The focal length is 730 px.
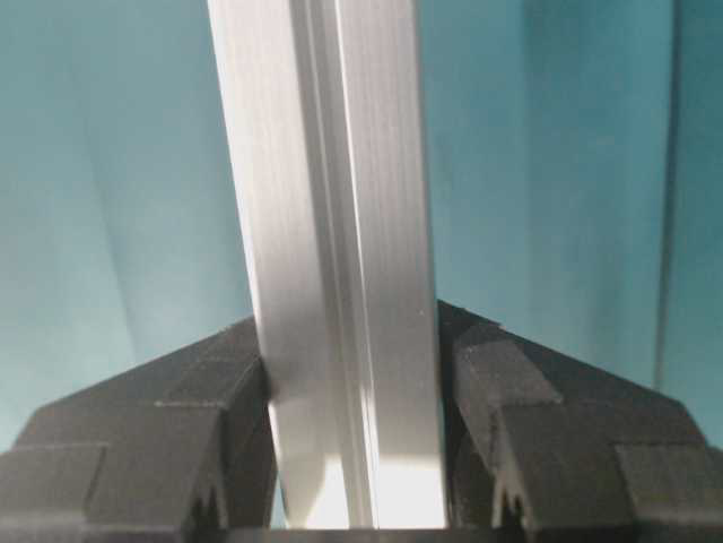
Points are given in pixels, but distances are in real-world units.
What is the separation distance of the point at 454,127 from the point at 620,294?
0.14 meters

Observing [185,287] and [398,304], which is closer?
[398,304]

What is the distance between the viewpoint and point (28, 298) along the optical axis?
0.46 meters

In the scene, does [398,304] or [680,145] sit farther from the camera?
[680,145]

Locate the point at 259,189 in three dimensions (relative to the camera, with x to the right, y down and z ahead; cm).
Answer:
(-1.5, -1.4, 10.9)

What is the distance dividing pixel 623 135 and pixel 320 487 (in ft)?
1.13

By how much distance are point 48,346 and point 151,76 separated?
0.611 ft

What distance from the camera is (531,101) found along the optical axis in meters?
0.41

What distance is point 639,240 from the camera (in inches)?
16.92

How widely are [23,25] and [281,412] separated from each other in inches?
14.10

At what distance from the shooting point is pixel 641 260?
1.425 ft

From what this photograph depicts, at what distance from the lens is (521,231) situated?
43.3cm

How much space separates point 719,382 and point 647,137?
168 mm

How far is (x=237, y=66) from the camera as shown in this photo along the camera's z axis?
0.10m

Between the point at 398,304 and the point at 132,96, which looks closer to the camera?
the point at 398,304

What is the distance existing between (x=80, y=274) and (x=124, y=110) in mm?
106

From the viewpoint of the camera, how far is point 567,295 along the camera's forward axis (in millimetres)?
445

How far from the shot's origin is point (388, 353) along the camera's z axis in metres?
0.12

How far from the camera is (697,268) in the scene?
43.4cm

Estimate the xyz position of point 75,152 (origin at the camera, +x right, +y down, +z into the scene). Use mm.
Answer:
(-162, -75, 422)

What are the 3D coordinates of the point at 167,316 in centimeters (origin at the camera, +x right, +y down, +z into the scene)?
(-11.8, 2.1, 45.9)
